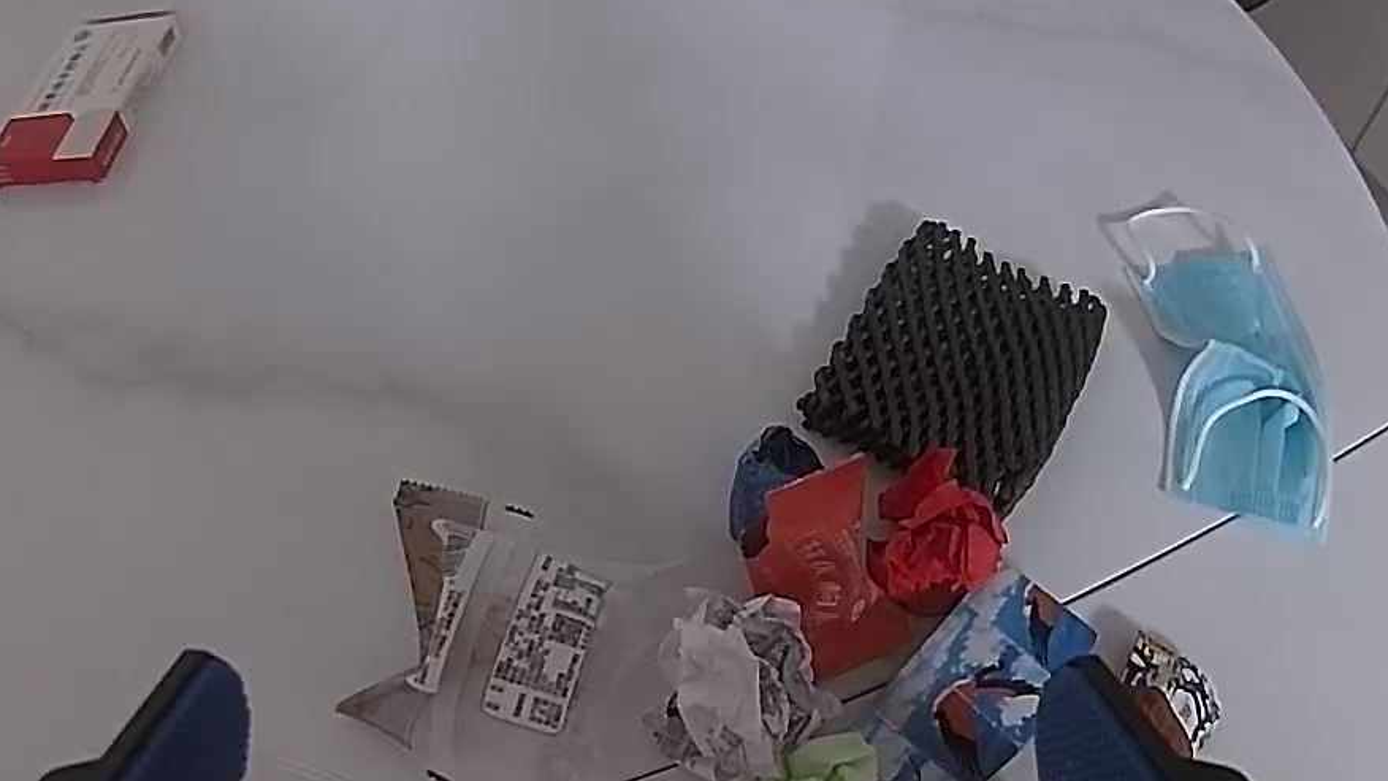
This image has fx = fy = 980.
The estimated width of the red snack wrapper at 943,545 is 1.8 inches.
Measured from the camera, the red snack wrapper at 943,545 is 11.9 inches away.
